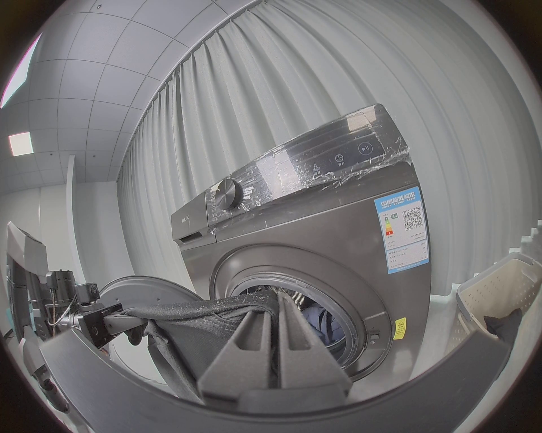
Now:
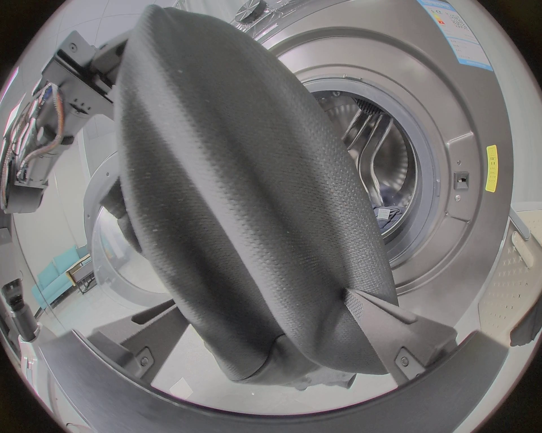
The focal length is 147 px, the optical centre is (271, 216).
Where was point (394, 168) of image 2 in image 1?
hidden
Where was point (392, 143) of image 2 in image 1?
hidden
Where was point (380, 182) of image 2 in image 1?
hidden
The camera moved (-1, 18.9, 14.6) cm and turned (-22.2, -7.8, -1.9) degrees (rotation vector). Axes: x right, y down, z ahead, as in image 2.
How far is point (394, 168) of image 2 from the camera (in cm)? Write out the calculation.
Same point in image 1: hidden, so can't triangulate
Estimated depth ~ 34.7 cm
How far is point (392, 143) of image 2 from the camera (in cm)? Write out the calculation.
Same point in image 1: hidden, so can't triangulate
Estimated depth ~ 32.2 cm
